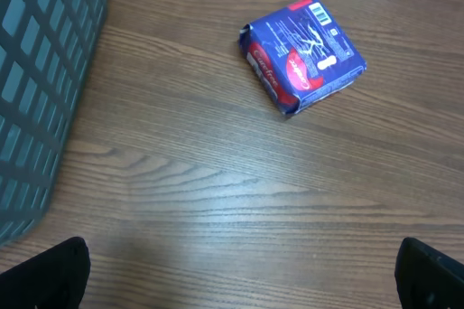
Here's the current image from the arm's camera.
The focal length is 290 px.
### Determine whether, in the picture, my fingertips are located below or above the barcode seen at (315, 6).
The fingertips appear below the barcode seen at (315, 6) in the picture.

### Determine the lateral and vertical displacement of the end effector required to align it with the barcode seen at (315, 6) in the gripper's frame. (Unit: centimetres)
Slide 10.2 centimeters right and 7.3 centimeters up.

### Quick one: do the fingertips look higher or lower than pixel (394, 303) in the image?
The fingertips are higher in the image.

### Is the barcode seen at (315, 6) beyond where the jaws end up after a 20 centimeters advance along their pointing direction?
Yes

